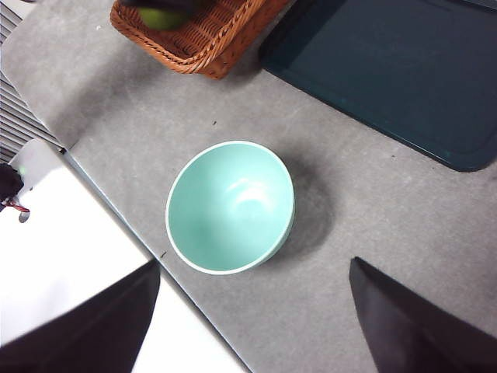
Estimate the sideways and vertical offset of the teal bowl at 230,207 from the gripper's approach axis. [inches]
1.0 in to the left, 3.2 in down.
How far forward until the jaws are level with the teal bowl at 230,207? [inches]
8.8 in.
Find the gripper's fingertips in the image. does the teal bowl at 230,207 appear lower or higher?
Higher.
